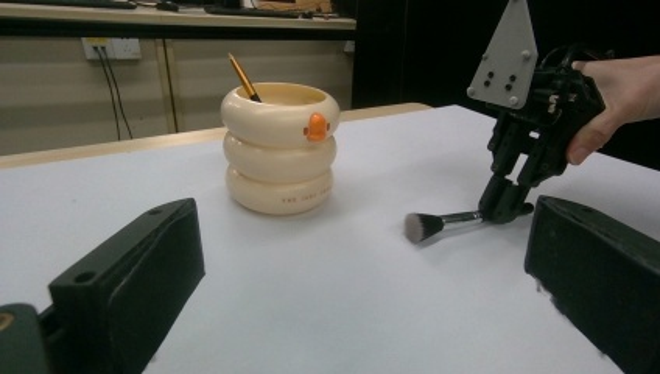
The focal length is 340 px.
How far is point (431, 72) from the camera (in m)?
1.41
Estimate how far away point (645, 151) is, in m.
0.93
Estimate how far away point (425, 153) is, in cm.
45.7
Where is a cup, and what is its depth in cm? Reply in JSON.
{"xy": [280, 144], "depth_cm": 26.4}
